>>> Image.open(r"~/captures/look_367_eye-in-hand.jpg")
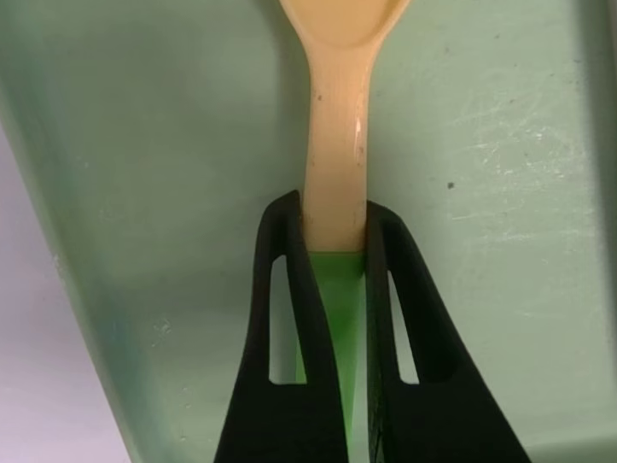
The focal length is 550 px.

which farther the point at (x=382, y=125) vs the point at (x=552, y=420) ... the point at (x=552, y=420)
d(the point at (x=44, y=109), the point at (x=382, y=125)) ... 2.9 in
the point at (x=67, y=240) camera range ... 5.0 in
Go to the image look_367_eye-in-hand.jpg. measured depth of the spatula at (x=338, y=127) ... 5.2 in
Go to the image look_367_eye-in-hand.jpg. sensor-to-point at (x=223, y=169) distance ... 4.9 in
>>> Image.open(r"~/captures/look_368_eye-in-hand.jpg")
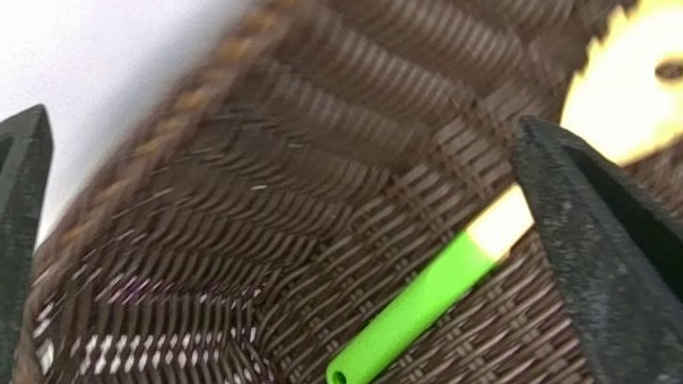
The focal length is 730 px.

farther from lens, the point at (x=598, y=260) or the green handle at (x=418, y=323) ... the green handle at (x=418, y=323)
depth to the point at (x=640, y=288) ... 3.8 in
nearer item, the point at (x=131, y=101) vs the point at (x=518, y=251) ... the point at (x=131, y=101)
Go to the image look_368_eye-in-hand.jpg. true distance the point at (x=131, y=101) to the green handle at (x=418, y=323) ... 4.8 in
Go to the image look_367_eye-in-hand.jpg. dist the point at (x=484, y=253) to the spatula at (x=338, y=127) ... 1.8 in
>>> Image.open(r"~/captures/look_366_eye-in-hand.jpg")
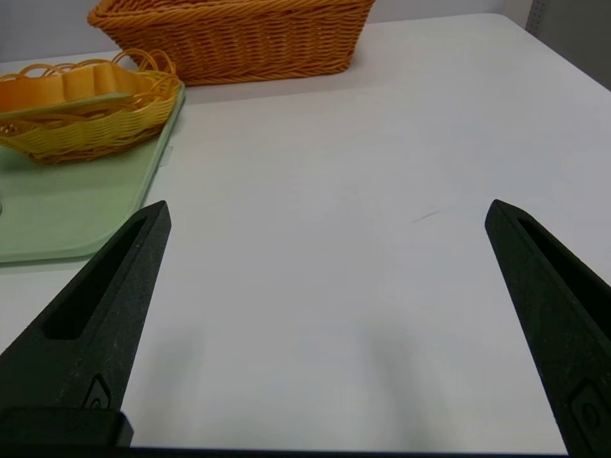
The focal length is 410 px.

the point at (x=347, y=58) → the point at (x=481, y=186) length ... 9.0 in
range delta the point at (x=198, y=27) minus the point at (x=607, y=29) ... -13.8 in
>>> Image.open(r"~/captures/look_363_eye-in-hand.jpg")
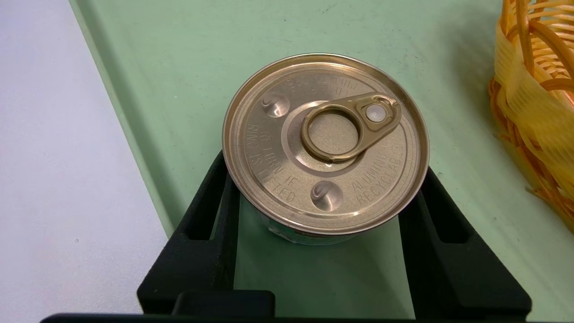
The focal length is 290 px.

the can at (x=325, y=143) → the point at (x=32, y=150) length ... 4.9 in
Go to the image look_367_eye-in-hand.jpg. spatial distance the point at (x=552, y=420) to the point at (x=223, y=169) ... 4.3 in
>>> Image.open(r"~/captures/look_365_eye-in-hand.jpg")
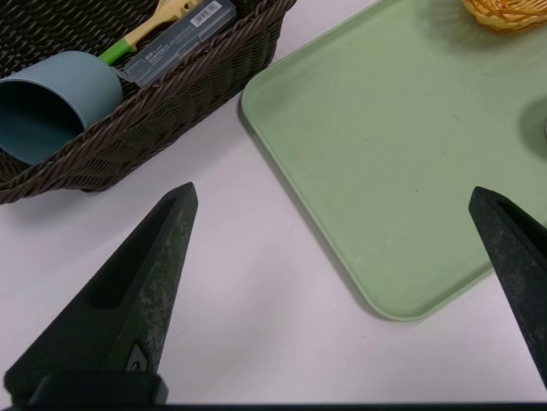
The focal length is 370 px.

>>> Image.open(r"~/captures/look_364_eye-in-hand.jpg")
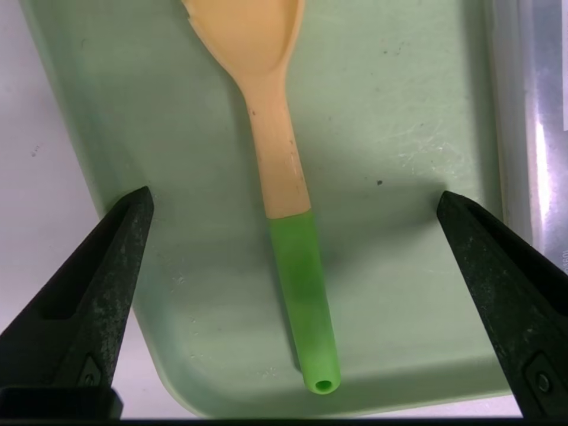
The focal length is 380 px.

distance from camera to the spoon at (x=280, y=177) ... 4.4 in
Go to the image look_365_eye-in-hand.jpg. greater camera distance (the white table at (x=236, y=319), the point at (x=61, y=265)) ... the point at (x=61, y=265)
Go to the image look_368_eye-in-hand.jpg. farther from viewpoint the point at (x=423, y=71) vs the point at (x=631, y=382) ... the point at (x=423, y=71)
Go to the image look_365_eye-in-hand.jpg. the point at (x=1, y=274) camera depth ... 14.8 in
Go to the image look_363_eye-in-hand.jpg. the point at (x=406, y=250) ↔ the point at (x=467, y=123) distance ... 3.4 in
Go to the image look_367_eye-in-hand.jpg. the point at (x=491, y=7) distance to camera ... 4.4 in
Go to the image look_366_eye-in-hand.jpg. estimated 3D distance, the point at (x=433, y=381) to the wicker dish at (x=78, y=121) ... 11.9 in
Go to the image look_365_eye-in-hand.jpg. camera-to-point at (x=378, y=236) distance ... 11.9 in
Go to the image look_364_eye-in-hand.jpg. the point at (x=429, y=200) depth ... 5.1 in
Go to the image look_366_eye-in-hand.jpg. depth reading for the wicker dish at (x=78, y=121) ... 12.1 in
